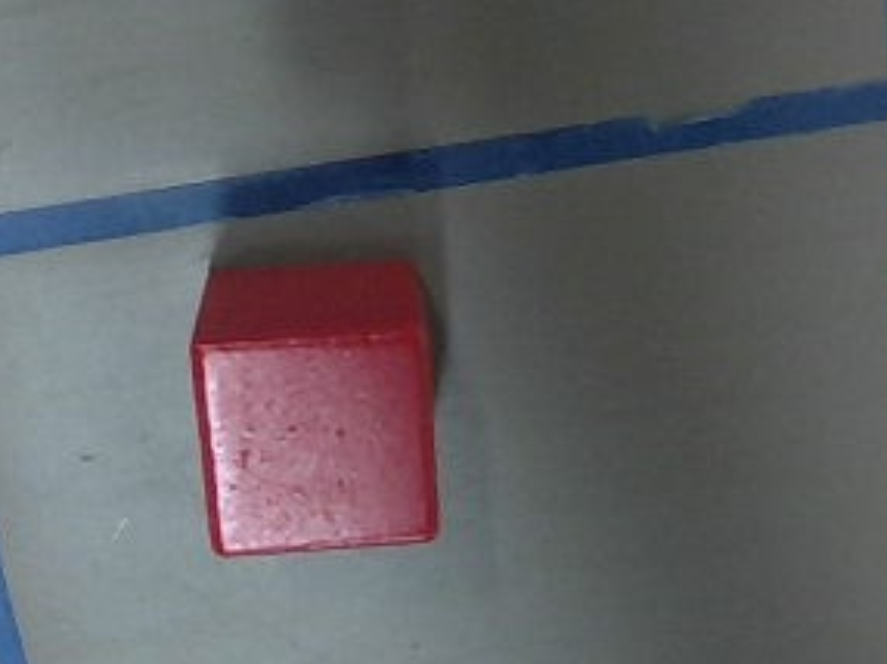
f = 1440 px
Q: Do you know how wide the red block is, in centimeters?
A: 4.7 centimeters
